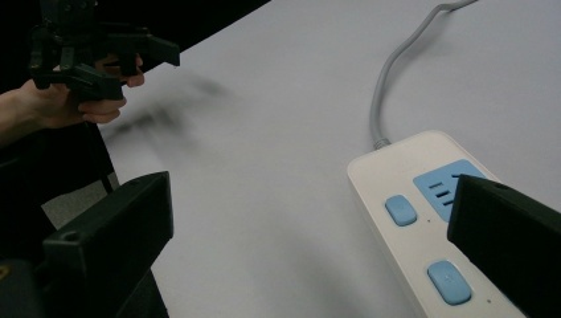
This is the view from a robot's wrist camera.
I want the one farther from the camera, the surface at x=508, y=241 or the surface at x=215, y=264.
Options: the surface at x=508, y=241 | the surface at x=215, y=264

the surface at x=215, y=264

Does the surface at x=511, y=263 fall at a range of less than 0.032 m from the camera?
Options: No | Yes

No

Estimate how far the surface at x=53, y=70 lies from the surface at x=132, y=282 in the physical scene.
Options: 0.162 m | 0.093 m | 0.053 m | 0.283 m

0.283 m

From where this photo was taken, how far away is the surface at x=53, y=70?
Options: 0.264 m | 0.173 m

0.264 m

I want to know how far the surface at x=375, y=252 is from the camera.
Options: 0.176 m | 0.042 m | 0.086 m

0.176 m

In three-dimensional space, how far apart are the surface at x=215, y=264 and the surface at x=97, y=212?
Options: 0.035 m | 0.155 m | 0.094 m | 0.057 m

0.155 m

